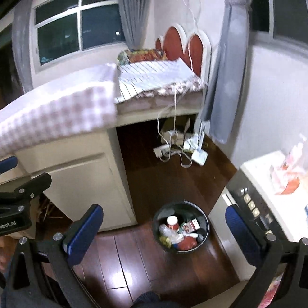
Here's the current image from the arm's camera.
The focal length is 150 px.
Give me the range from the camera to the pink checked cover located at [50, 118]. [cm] 24.9 centimetres
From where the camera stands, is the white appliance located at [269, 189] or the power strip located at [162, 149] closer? the white appliance
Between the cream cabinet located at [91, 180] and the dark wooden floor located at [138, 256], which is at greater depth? the dark wooden floor
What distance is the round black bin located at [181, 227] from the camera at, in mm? 676 millimetres
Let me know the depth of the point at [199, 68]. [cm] 98.7 centimetres
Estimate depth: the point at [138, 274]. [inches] 21.2 inches
